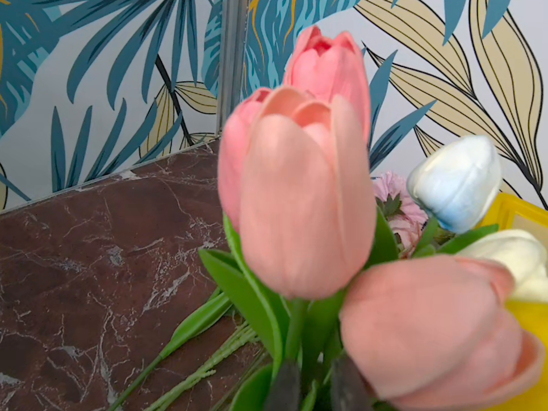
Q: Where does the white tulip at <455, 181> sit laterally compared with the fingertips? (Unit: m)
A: 0.06 m to the right
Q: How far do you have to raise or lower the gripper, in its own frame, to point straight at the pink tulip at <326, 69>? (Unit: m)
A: 0.06 m up
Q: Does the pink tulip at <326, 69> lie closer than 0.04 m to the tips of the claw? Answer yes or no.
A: No
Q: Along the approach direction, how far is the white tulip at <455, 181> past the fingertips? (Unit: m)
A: 0.08 m
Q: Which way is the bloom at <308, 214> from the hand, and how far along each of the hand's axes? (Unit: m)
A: 0.00 m to the left; 0.04 m up; 0.00 m forward
